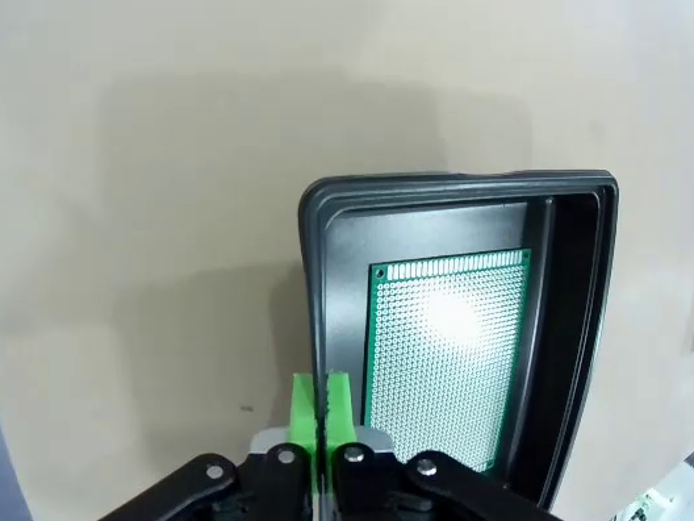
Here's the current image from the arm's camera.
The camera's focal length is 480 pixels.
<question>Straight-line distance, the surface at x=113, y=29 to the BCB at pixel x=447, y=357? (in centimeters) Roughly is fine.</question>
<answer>The distance is about 18 centimeters.</answer>
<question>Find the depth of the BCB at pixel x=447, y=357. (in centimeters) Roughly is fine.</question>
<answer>18 centimeters or so.</answer>
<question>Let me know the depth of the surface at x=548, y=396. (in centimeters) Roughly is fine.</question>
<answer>It's 19 centimeters away.</answer>
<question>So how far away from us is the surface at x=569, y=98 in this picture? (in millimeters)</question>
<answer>It's roughly 245 millimeters from the lens.</answer>
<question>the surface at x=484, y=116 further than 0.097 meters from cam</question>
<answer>Yes.</answer>
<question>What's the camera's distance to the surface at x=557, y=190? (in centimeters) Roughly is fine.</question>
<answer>14 centimeters.</answer>
